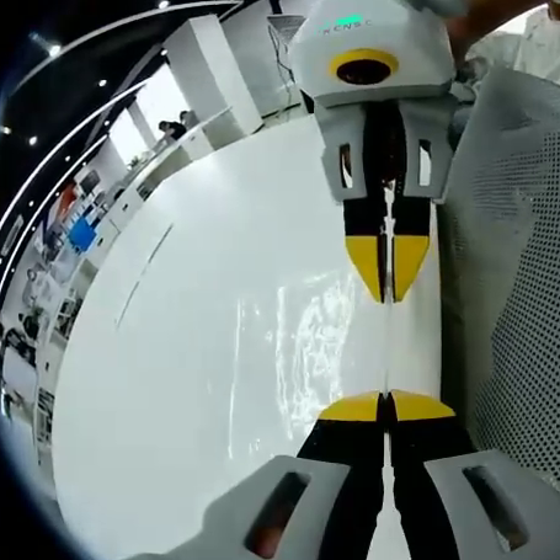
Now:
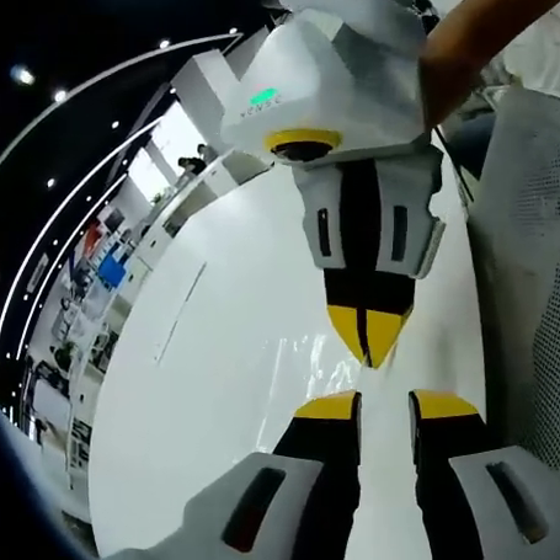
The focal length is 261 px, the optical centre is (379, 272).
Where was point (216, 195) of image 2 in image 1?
[191, 159]
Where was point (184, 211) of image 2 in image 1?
[158, 175]
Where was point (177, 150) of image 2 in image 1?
[160, 114]
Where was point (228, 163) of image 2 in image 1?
[208, 129]
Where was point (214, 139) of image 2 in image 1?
[199, 104]
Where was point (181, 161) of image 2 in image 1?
[162, 125]
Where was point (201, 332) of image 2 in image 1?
[163, 294]
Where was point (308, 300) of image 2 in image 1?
[273, 265]
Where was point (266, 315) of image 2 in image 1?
[229, 278]
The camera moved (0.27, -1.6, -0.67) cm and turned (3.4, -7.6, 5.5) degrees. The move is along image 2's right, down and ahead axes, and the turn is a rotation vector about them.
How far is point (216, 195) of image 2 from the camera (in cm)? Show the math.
Same point in image 1: (191, 159)
Lens distortion: too large to triangulate
Depth ≈ 285.8 cm
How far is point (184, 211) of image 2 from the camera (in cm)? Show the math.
Same point in image 1: (158, 175)
Lens distortion: too large to triangulate
Depth ≈ 262.3 cm
